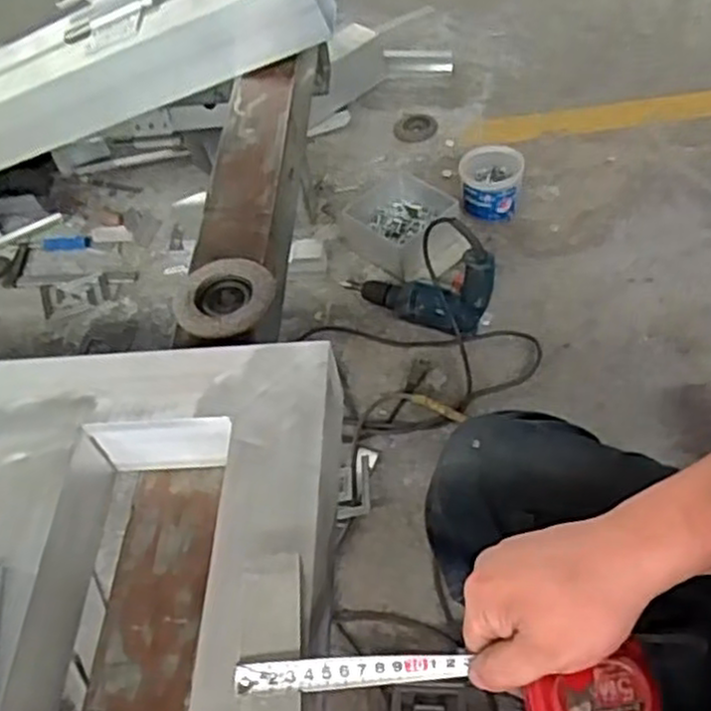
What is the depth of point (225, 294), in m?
0.717
